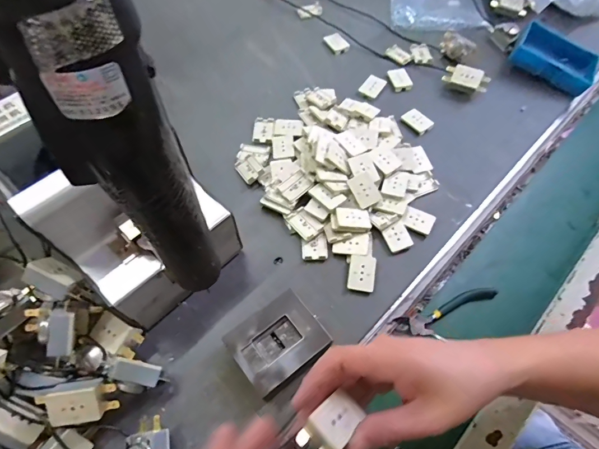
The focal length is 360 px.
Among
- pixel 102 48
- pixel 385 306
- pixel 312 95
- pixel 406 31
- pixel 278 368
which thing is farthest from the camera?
pixel 406 31

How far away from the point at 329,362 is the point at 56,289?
23.0 cm

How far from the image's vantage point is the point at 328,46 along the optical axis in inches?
21.90

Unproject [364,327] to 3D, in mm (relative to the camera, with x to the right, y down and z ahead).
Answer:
(65, 103, 358)

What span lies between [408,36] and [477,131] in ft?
0.66

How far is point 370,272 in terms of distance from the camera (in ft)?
1.23

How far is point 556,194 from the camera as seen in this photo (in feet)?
1.55

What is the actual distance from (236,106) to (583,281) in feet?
1.59

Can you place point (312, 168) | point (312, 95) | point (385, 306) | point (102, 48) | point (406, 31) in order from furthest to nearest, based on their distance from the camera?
point (406, 31)
point (312, 95)
point (312, 168)
point (385, 306)
point (102, 48)

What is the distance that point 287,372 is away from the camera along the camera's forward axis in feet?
1.03

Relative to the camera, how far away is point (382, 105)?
504 millimetres

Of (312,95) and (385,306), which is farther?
(312,95)

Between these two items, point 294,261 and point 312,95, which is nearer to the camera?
point 294,261

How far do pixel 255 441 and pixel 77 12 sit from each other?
0.766ft

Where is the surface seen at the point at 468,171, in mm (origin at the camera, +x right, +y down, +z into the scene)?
(209, -65, 448)

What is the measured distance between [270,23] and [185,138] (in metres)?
0.26

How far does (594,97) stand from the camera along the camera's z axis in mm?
574

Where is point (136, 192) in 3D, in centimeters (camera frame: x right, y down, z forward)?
(-7.3, -1.4, 16.5)

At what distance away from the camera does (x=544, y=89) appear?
520 millimetres

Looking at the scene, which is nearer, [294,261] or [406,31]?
[294,261]

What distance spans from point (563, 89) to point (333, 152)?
0.36 meters

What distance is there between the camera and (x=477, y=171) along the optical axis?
1.464ft

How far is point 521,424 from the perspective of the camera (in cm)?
34.5
